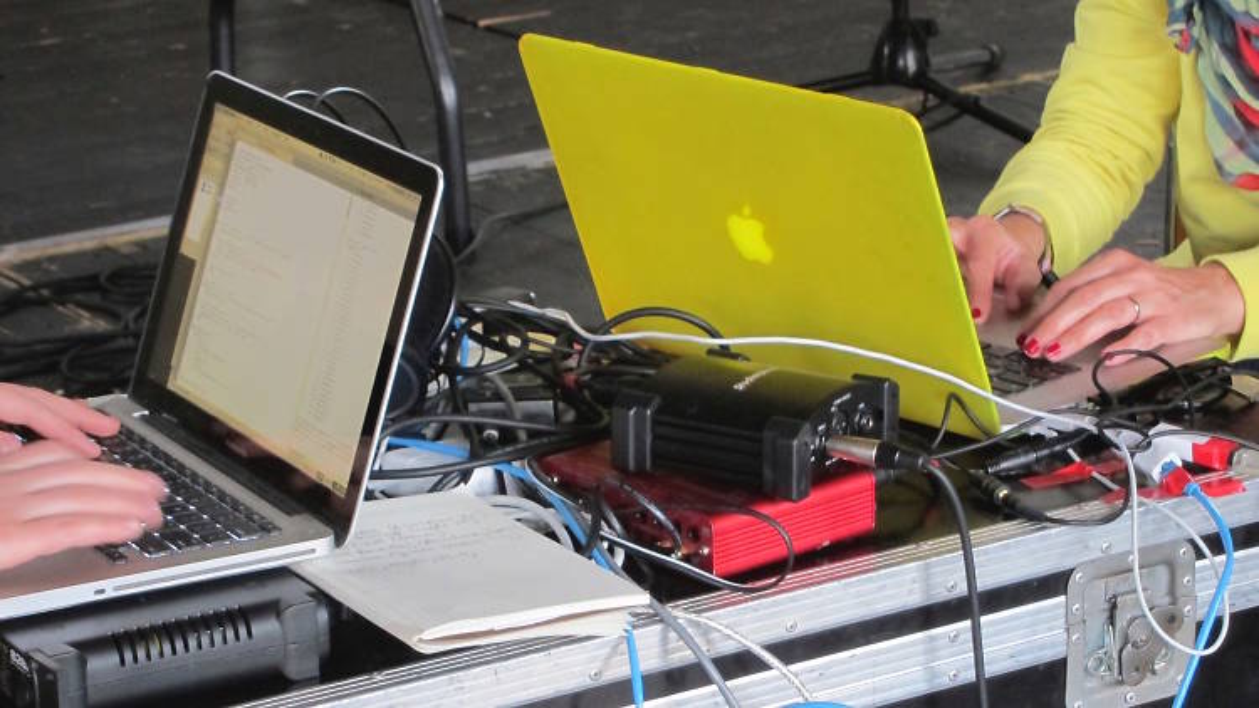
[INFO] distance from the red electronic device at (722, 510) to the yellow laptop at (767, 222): 0.8 ft
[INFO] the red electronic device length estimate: 0.7 ft
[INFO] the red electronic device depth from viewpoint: 5.7 ft
